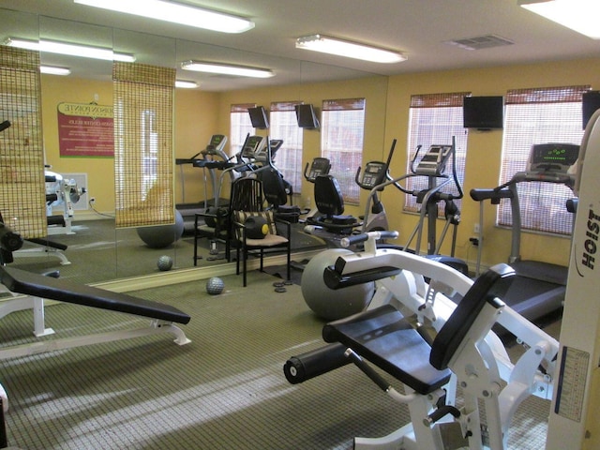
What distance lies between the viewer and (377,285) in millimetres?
2287

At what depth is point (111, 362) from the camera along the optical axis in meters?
2.96

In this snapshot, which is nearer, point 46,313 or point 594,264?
point 594,264

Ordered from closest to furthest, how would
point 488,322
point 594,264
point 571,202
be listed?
point 594,264 < point 488,322 < point 571,202

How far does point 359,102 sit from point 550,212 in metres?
2.50

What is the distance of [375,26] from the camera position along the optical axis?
351 cm

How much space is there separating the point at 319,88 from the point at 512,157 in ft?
7.59

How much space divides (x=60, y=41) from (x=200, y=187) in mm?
1788

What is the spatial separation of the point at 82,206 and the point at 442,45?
3.51 m

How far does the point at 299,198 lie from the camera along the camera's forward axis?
5.79 meters

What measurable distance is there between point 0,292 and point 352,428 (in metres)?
2.81

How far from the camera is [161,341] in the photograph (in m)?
3.29

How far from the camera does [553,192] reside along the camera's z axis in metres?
4.76

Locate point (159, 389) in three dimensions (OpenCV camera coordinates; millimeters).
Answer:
(-789, 926, 2660)

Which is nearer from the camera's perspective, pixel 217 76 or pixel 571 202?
pixel 571 202

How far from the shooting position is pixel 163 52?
4242mm

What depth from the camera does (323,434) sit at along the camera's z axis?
89.9 inches

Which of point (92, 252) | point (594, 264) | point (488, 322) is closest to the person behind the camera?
point (594, 264)

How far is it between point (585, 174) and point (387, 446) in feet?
4.61

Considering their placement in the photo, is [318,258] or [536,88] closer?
[318,258]

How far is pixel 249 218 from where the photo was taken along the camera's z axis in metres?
4.68

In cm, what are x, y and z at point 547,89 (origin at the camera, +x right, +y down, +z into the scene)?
(246, -135, 471)

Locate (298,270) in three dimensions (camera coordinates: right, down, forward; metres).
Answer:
(-0.02, 0.50, 5.23)
